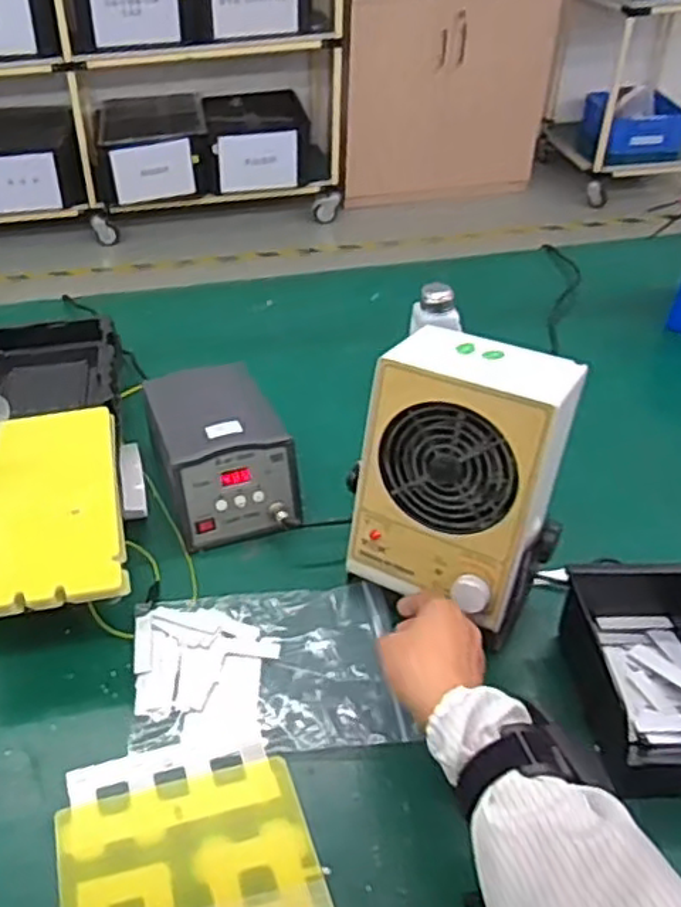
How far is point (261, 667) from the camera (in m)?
0.682
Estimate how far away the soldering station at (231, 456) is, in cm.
85.2
